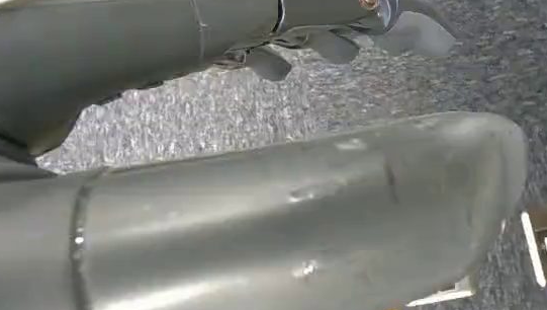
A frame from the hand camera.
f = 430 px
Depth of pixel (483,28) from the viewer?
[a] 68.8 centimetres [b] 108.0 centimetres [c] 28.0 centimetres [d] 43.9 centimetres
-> [a]
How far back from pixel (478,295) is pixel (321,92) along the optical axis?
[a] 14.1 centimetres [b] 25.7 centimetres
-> [a]
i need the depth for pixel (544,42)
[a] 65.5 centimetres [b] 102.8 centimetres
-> [a]
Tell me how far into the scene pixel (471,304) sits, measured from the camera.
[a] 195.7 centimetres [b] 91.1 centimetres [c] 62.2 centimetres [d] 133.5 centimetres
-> [c]
